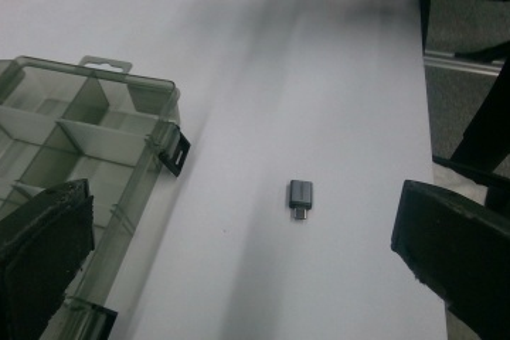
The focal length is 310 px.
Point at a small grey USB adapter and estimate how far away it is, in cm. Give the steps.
Pixel: (302, 187)
Opposite edges: (301, 182), (301, 218)
Apparent size = 218 - 182 = 36 px
Real size ~ 2.4 cm
Depth = focal length * real size / apparent size = 310 * 2.4 / 36 = 20.7 cm
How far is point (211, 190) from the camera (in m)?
0.217
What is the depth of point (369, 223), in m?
0.201
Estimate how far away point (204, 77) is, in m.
0.274
